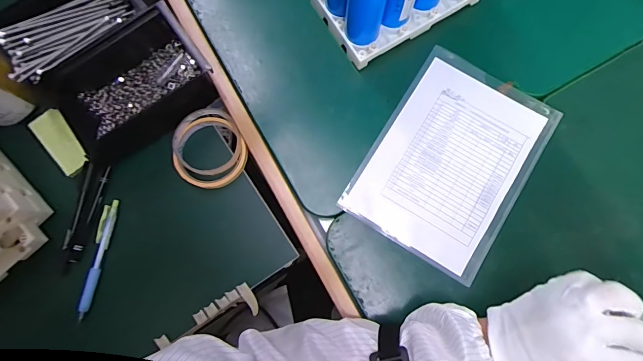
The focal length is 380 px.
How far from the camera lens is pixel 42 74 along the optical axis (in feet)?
1.471

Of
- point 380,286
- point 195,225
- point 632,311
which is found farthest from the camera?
point 195,225

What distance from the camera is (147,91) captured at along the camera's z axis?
48.9cm

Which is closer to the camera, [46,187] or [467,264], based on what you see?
[467,264]

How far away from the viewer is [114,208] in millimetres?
464

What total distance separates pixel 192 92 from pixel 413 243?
31.3 cm

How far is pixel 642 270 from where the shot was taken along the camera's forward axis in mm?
401

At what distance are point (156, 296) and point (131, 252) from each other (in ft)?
0.296

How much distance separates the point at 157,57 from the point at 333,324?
0.389m

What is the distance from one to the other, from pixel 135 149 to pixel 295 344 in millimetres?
301

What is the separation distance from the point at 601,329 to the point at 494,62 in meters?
0.317

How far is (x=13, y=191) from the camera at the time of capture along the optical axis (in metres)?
0.423

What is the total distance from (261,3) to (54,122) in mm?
310

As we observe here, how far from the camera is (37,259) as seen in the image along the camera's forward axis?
17.32 inches

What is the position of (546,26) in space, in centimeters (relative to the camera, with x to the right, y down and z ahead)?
(28.5, -19.6, 47.6)

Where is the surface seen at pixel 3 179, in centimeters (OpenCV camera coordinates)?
(-35.8, -0.1, 42.6)

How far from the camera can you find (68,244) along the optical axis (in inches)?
17.72

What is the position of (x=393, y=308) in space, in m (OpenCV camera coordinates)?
(0.077, 0.137, 0.402)

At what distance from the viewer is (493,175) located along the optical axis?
42.4 cm

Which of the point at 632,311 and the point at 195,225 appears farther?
the point at 195,225

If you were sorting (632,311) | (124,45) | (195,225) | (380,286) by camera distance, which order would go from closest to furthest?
1. (632,311)
2. (380,286)
3. (124,45)
4. (195,225)

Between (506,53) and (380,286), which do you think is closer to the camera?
(380,286)

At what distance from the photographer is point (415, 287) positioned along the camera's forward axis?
40.4 centimetres
